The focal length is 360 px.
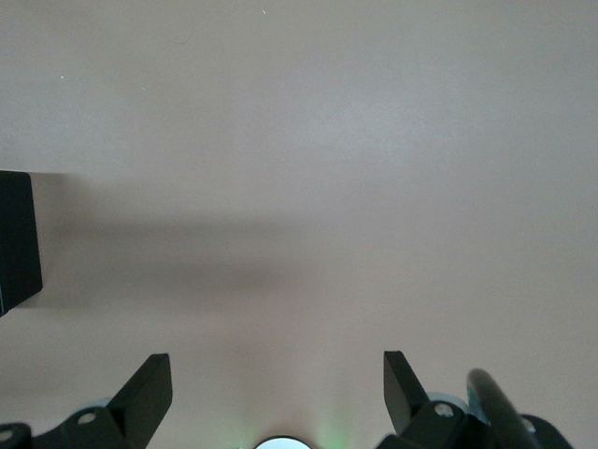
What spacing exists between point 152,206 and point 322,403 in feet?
1.63

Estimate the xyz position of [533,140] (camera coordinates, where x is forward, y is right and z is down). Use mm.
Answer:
(617, 399, -147)

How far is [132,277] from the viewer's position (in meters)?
0.67

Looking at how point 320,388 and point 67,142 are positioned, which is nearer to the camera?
point 67,142

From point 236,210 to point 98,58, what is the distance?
0.35 meters

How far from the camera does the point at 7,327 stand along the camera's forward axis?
69.5cm

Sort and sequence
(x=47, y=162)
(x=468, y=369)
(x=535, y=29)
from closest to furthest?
(x=535, y=29) < (x=47, y=162) < (x=468, y=369)

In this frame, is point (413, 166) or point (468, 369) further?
point (468, 369)

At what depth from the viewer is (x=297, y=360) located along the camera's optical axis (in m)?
0.69

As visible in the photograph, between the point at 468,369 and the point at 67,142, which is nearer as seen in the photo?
the point at 67,142

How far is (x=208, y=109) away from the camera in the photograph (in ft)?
2.04

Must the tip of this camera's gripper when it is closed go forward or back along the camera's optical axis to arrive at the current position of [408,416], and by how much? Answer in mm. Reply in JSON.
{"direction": "back", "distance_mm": 49}

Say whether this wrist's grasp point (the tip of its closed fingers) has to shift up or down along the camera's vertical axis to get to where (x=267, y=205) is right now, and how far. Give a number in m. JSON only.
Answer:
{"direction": "up", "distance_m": 0.096}

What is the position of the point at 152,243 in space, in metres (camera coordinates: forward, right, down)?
(0.662, -0.273, 0.033)

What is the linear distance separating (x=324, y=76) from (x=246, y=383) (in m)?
0.59

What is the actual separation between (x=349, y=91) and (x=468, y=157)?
0.772 ft

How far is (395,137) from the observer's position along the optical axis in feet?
2.04

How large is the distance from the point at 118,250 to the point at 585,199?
0.84 metres

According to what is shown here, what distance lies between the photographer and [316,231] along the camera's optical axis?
652 mm

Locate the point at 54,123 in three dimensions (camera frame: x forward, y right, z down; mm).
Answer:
(630, -434, -179)

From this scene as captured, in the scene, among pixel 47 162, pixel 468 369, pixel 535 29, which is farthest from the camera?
pixel 468 369

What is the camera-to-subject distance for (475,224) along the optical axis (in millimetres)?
643

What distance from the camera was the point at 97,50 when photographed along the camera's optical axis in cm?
60.8

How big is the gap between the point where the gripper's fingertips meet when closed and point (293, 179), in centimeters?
49.4

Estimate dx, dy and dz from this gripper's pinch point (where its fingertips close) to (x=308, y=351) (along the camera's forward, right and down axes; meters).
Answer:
(0.527, 0.025, 0.180)

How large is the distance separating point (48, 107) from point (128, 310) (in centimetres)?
38.9

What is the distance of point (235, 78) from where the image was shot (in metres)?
0.61
